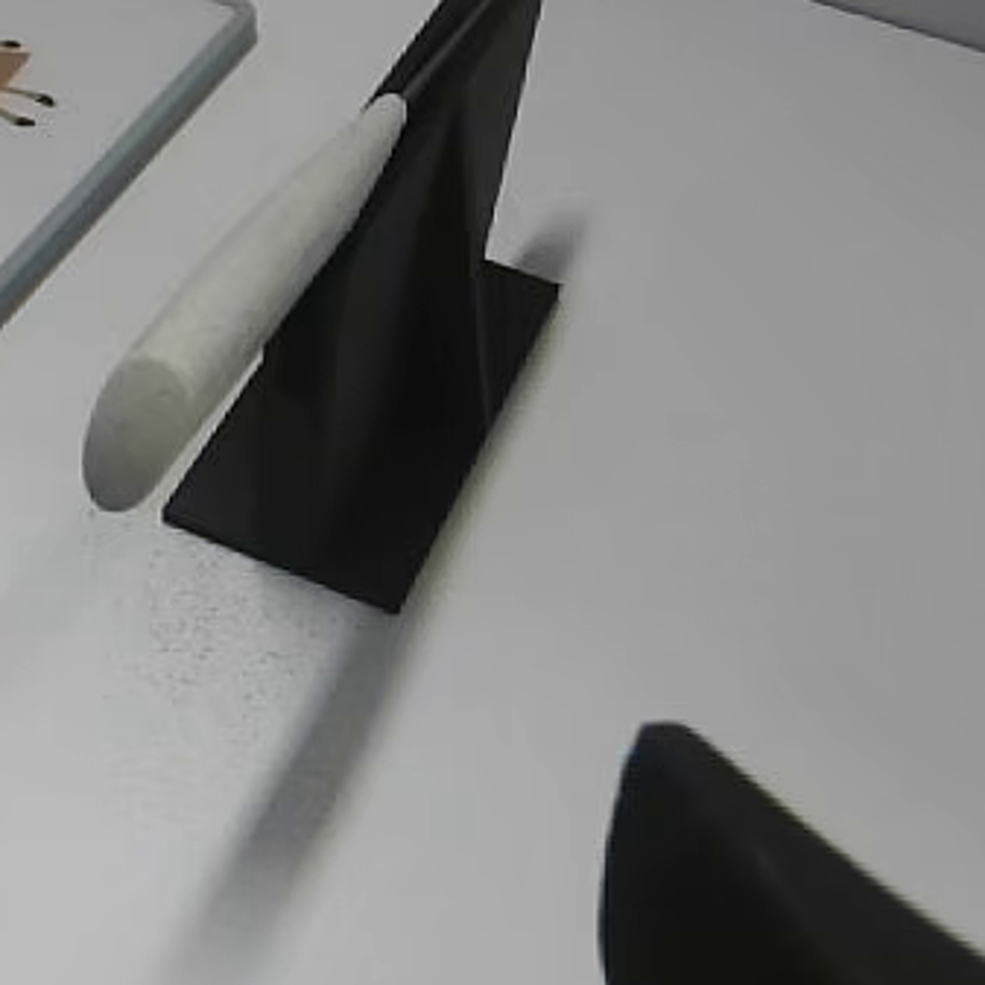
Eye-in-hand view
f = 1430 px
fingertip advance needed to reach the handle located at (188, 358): 6.5 inches
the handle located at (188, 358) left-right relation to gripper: left
